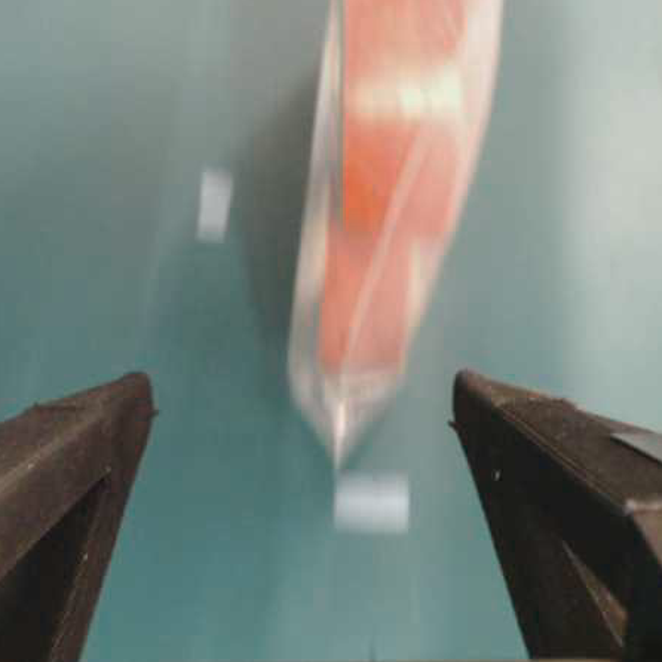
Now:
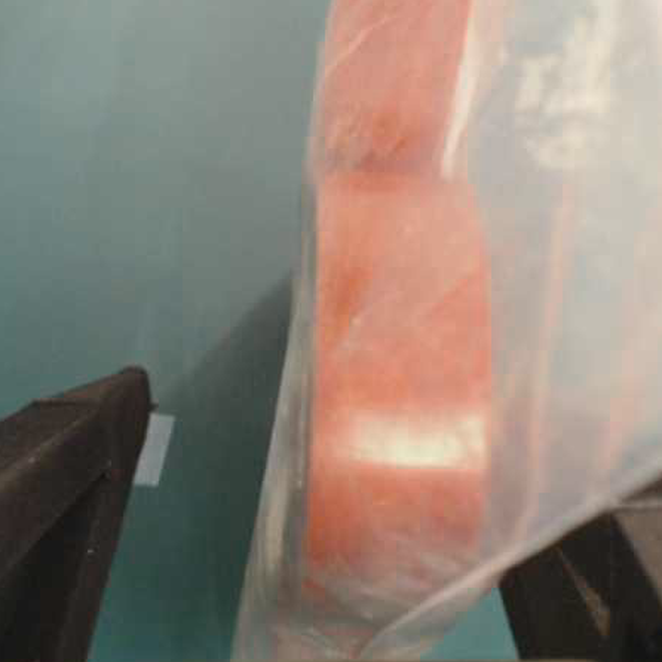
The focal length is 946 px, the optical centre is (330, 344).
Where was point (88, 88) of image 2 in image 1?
out of view
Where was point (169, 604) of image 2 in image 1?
[244, 369]
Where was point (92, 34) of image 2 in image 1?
out of view
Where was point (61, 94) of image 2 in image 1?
out of view
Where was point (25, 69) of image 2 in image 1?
out of view
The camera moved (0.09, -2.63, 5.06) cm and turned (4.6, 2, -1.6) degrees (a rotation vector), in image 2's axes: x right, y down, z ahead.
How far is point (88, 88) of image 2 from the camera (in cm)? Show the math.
Same point in image 1: out of view, so can't triangulate
Depth by eye ≈ 21.0 cm
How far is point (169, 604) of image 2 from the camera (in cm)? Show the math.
Same point in image 1: (244, 369)
Lens distortion: small
Without the rotation = (244, 369) rotated by (-4.6, -2, 1.6) degrees = (208, 443)
Disparity in y = 443 − 604 = -161 px
Pixels from centre = 443 − 344 = 99 px
Depth = (focal length × move down − pixels from centre × move ahead) ÷ disparity = (946 × (-2.63) − 99 × 5.06) ÷ (-161) = (-2487.98 − 500.94) ÷ (-161) = -2988.92 ÷ (-161) = 18.6 cm
